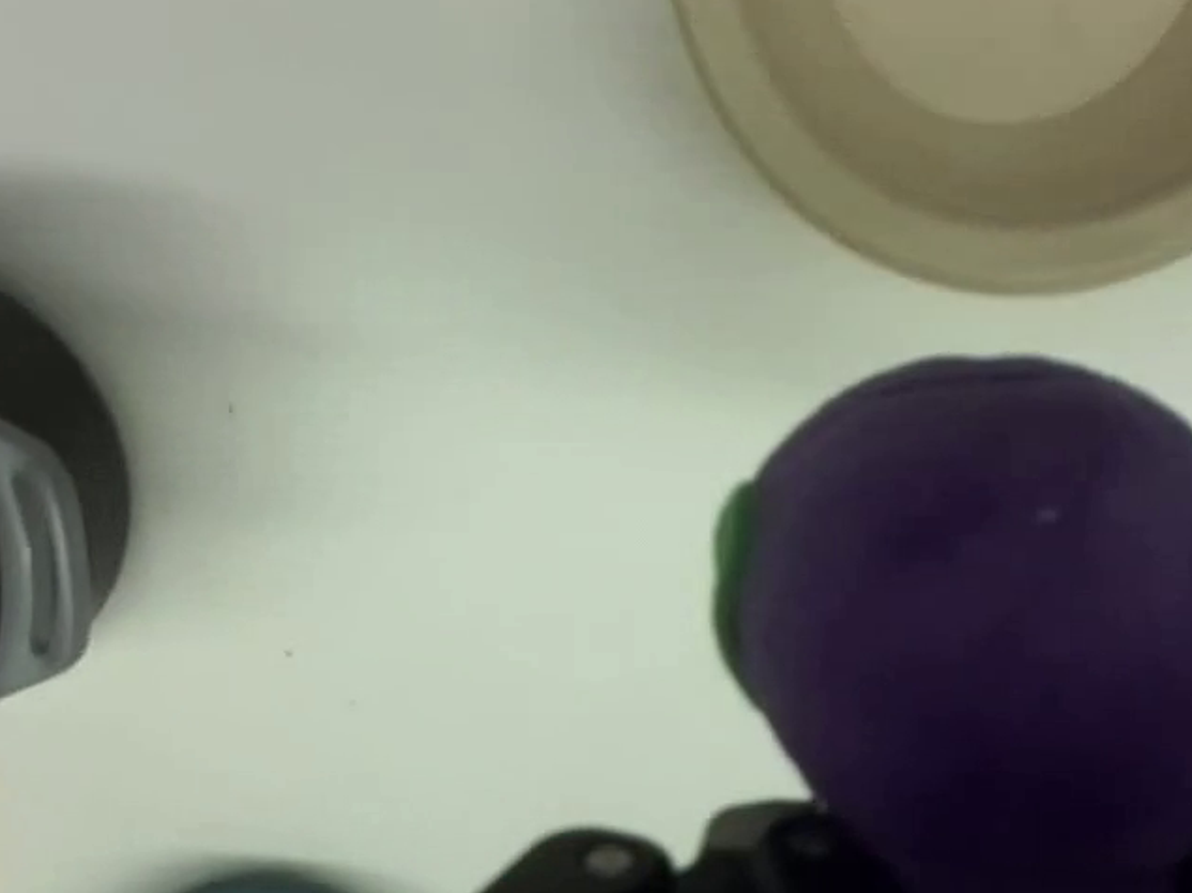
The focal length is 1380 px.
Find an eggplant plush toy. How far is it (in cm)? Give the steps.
Position in the image: (1001, 591)
Endpoints: (837, 398), (1189, 849)
Size in pixels = sqrt((1189 - 837)^2 + (849 - 398)^2) = 572 px
Actual size: about 5.6 cm
Depth = focal length * actual size / size in pixels = 1380 * 5.6 / 572 = 13.5 cm
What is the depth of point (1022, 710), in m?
0.125
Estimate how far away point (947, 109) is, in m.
0.321
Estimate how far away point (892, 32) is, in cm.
31.5
